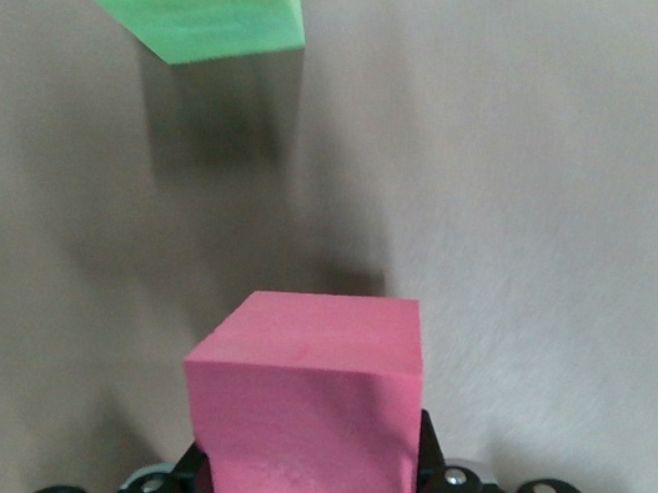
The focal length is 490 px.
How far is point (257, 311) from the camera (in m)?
0.15
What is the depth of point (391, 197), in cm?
20.5
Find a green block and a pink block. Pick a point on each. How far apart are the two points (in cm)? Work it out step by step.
Green block: pixel (195, 6), depth ≈ 16.3 cm
Pink block: pixel (306, 381), depth ≈ 11.2 cm
Gap in the image plane ≈ 12.2 cm
Depth gap = 16.3 - 11.2 = 5.1 cm
Distance = √(gap in the image plane² + depth gap²) = √(12.2² + 5.1²) = 13.2 cm
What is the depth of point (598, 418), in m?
0.20
